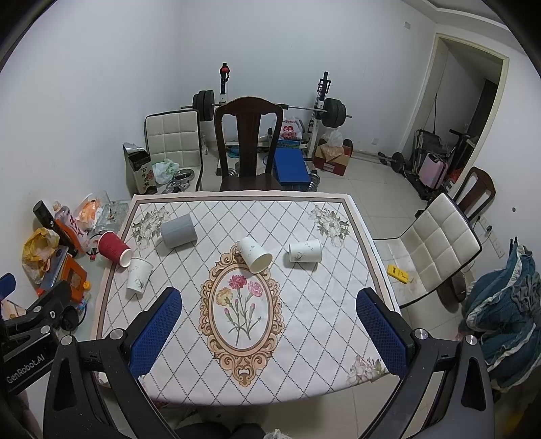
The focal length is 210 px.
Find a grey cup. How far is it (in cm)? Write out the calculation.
Position in the image: (177, 232)
Endpoints: (173, 219), (182, 244)
Size in the image = √((182 − 173)² + (244 − 219)²) = 27 px
True size ≈ 7.7 cm
Distance = focal length × true size / size in the image = 210 × 7.7 / 27 = 59.9 cm
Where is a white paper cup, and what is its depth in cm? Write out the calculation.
Position in the image: (258, 259)
Endpoints: (246, 236), (264, 269)
Size in the image = √((264 − 246)² + (269 − 236)²) = 38 px
True size ≈ 10.6 cm
Distance = focal length × true size / size in the image = 210 × 10.6 / 38 = 58.6 cm
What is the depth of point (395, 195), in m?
2.183
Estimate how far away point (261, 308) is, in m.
0.519
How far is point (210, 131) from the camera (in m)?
2.132
